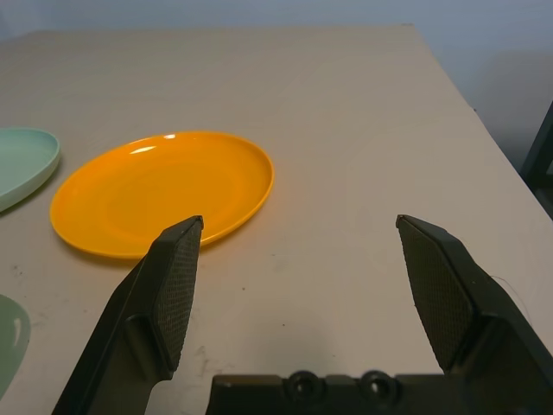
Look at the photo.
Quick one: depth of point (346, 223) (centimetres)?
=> 27.8 cm
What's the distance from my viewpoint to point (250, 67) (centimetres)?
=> 59.2 cm
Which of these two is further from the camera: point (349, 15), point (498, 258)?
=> Point (349, 15)
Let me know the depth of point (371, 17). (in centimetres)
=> 76.0 cm
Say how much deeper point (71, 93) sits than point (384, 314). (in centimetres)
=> 32.4 cm
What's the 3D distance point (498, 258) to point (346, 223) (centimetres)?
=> 10.9 cm
